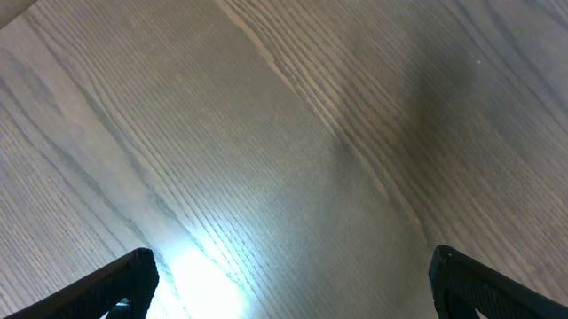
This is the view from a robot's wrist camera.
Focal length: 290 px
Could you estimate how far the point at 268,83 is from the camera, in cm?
33.0
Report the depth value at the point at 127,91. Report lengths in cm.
33.4
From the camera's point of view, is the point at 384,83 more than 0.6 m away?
No.
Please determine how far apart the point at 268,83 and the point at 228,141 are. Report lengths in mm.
80
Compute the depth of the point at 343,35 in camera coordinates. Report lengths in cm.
33.3
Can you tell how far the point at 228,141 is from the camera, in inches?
12.8
